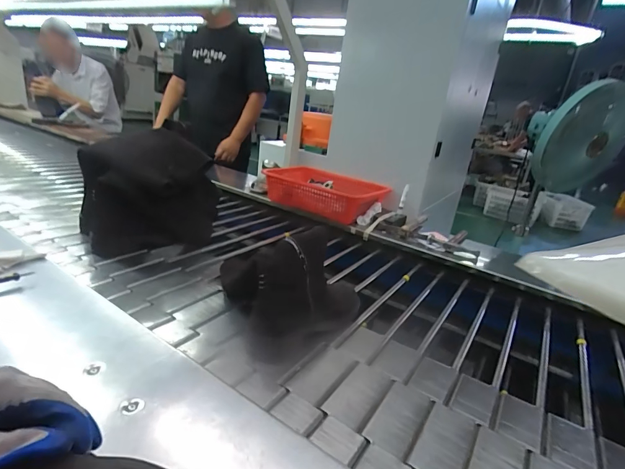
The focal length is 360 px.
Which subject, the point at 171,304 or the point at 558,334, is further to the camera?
the point at 558,334

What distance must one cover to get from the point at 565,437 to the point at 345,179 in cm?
107.9

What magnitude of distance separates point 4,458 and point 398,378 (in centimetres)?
48.4

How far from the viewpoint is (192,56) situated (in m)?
2.236

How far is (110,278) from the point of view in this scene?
767 millimetres

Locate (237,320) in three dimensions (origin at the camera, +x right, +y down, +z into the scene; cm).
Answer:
(-14.1, 16.1, 67.5)

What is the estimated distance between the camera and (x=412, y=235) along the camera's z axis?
1.114 m

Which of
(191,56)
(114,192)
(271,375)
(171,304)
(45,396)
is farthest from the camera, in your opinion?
(191,56)

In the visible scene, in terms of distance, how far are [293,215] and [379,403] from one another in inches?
33.18

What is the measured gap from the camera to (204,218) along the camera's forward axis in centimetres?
92.5

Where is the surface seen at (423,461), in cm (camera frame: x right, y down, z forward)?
(13.6, 27.8, 44.2)

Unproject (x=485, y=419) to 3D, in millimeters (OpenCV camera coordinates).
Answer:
(250, 268, 524)

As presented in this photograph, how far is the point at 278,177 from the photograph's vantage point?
4.143ft

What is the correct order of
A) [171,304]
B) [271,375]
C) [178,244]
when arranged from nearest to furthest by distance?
1. [271,375]
2. [171,304]
3. [178,244]

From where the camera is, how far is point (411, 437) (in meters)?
0.475

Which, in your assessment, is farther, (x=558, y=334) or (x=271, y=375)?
(x=558, y=334)

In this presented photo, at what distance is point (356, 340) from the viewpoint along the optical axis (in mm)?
677

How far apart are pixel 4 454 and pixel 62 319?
1.332 feet

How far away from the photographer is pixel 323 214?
123.2 centimetres

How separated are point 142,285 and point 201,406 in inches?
15.45

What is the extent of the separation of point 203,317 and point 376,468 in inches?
15.40

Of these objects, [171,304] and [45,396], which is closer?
[45,396]

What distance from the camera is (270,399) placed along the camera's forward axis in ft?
1.657
